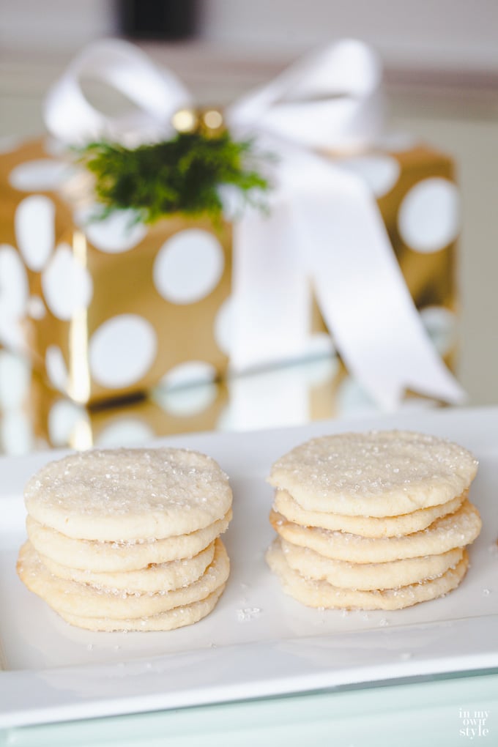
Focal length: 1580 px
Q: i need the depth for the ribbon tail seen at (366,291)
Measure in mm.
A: 711 millimeters
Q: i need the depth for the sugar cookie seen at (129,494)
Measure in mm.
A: 494 millimeters
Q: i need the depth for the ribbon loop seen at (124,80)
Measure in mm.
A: 747 millimeters
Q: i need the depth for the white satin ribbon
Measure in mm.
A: 711 millimeters
